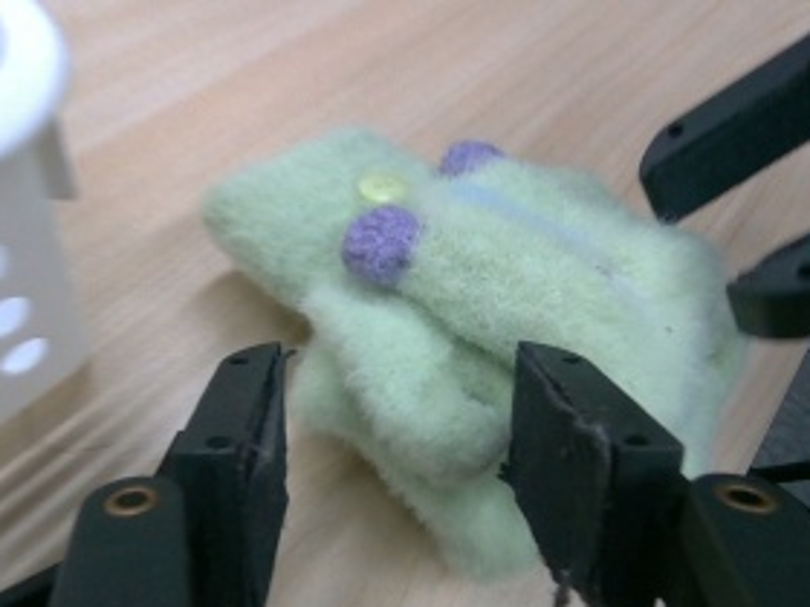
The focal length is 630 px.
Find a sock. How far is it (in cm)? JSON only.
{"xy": [464, 310], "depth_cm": 11.5}
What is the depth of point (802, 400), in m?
0.988
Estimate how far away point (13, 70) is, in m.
0.071
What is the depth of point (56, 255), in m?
0.105
